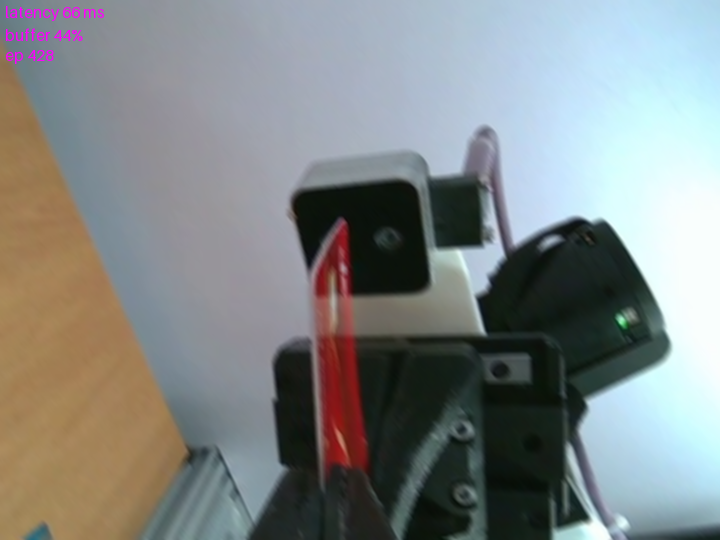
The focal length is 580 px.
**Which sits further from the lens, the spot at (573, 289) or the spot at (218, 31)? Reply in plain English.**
In this photo, of the spot at (218, 31) and the spot at (573, 289), the more distant one is the spot at (218, 31).

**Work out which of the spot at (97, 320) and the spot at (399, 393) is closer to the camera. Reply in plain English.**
The nearer to the camera, of the spot at (97, 320) and the spot at (399, 393), is the spot at (399, 393).

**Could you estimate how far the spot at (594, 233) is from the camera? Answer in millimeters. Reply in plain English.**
The camera sees the spot at (594, 233) at a depth of 259 millimeters.

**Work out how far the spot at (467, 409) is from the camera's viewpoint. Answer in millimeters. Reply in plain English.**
From the lens, the spot at (467, 409) is about 171 millimeters away.

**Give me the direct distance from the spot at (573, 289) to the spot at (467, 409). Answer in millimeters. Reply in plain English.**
Straight-line distance, the spot at (573, 289) to the spot at (467, 409): 107 millimeters.

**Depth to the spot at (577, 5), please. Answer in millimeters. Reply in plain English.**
The picture puts the spot at (577, 5) at a depth of 572 millimeters.

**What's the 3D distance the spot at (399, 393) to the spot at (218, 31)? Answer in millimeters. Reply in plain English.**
Measured in 3D, the distance from the spot at (399, 393) to the spot at (218, 31) is 537 millimeters.

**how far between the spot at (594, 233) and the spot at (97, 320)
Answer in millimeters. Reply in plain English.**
The spot at (594, 233) and the spot at (97, 320) sit about 520 millimeters from each other.

